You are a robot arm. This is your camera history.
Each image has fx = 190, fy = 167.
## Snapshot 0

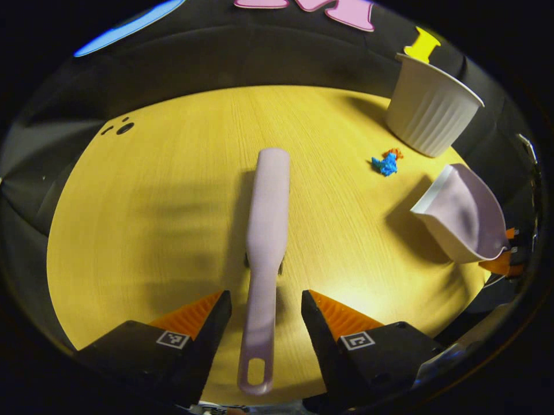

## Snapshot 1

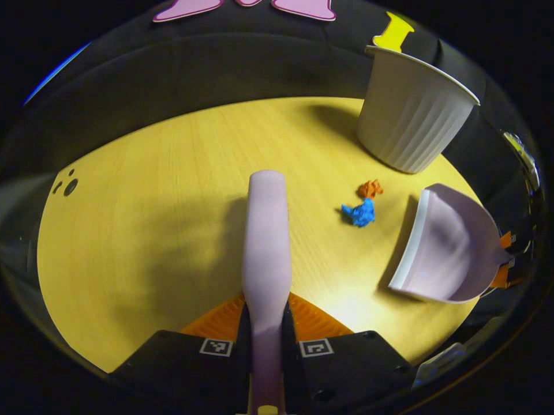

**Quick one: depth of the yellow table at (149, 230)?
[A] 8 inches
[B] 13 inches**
A

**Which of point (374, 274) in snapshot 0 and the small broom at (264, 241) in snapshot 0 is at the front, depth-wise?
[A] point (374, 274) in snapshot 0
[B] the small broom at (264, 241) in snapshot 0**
B

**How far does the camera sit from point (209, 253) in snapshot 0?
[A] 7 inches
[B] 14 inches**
A

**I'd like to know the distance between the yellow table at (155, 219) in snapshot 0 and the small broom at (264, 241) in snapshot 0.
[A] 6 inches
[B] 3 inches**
A

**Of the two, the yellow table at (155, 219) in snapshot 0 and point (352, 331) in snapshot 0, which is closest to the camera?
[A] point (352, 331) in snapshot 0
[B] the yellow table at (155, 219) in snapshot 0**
A

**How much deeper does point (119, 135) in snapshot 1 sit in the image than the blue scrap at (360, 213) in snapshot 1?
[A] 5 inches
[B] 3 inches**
B

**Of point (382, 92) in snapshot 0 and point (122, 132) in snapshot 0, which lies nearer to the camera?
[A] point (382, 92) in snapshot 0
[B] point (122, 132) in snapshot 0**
B

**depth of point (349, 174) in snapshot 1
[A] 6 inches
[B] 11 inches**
B

